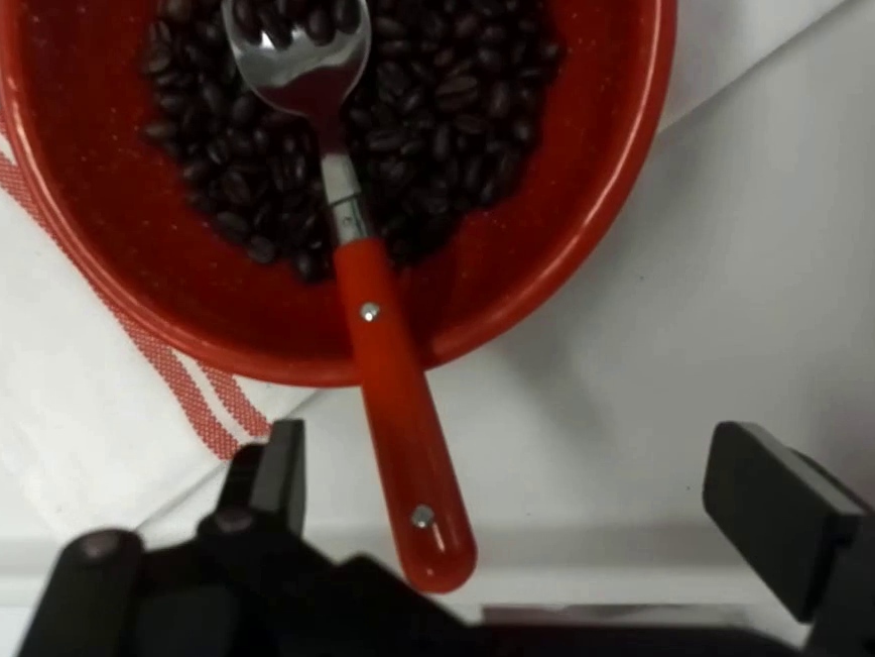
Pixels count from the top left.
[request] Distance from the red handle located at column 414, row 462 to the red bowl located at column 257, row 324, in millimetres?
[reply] approx. 70 mm
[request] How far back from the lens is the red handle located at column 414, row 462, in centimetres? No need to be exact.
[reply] approx. 17 cm
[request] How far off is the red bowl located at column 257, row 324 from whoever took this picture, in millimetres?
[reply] approx. 215 mm
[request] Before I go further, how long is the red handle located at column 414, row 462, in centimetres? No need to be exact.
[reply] approx. 9 cm
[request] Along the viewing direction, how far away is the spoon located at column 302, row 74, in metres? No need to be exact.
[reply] approx. 0.22 m
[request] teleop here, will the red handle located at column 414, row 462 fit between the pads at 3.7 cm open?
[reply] yes
